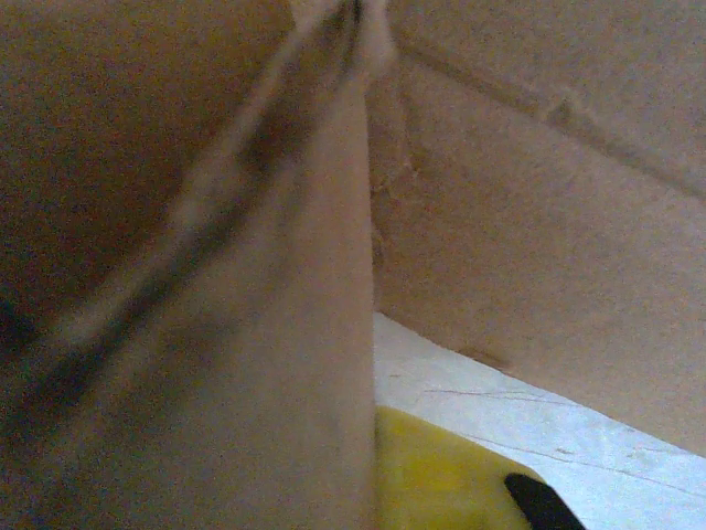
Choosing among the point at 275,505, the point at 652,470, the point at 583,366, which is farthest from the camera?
the point at 652,470

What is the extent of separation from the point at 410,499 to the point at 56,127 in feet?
0.29

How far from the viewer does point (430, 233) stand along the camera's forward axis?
7.2cm

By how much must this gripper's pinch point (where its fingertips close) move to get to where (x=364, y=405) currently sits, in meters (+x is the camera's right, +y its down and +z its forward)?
(0.002, -0.006, -0.002)

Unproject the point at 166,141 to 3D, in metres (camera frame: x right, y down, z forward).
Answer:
(-0.035, -0.024, 0.083)

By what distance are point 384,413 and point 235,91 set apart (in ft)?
0.22

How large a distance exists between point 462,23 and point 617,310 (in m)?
0.05

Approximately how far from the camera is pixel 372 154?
0.07 metres

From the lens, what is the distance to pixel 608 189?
6.1 centimetres

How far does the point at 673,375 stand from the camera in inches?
3.16

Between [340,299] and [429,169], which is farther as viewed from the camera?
[340,299]

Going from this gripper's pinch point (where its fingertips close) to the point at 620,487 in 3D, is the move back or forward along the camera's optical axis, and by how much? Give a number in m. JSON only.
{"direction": "forward", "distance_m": 0.020}

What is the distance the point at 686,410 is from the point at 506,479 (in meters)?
0.05

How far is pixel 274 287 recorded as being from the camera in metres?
0.09

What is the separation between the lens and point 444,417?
4.35 inches

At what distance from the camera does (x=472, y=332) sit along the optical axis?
0.280 ft

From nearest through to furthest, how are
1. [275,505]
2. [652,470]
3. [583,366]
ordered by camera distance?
1. [275,505]
2. [583,366]
3. [652,470]

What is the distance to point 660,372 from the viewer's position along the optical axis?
0.08 metres

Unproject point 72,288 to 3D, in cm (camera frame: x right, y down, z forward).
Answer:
(-6.6, 0.5, 10.2)

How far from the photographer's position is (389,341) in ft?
0.31

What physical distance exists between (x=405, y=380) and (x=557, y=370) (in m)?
0.03

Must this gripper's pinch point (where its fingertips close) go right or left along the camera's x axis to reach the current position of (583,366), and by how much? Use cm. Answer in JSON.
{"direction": "right", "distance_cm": 4.4}

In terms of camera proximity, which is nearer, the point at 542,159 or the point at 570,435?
the point at 542,159

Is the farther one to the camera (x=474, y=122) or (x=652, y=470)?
(x=652, y=470)

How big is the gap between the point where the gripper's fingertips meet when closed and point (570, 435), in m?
0.05

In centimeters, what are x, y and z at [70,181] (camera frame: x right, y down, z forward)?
(-5.7, -1.8, 8.9)

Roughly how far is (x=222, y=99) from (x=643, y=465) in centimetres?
12.5
